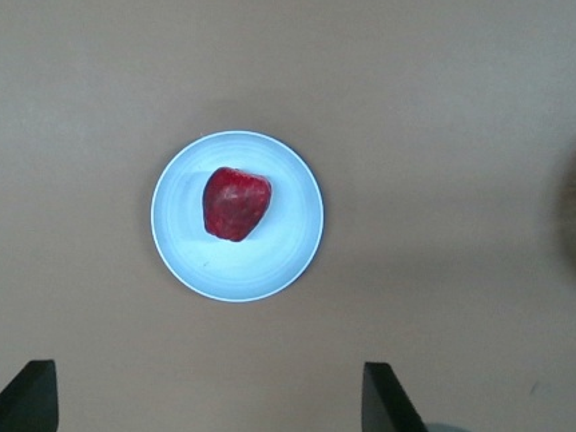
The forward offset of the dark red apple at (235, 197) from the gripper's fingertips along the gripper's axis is 390 mm.
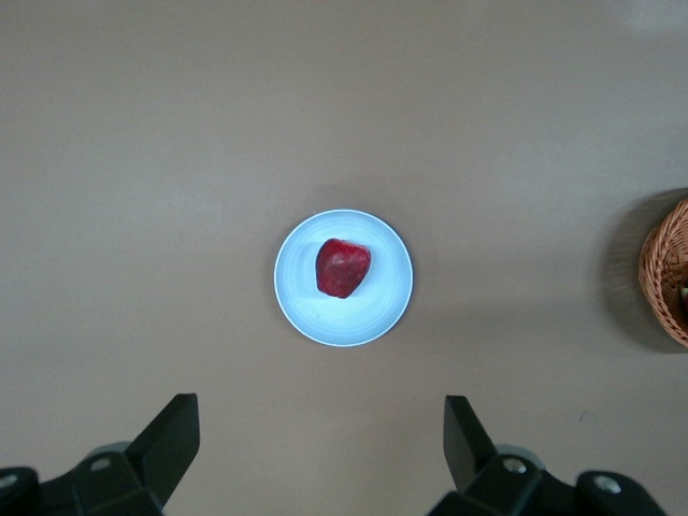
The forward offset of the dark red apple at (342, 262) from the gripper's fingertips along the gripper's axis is 390 mm.
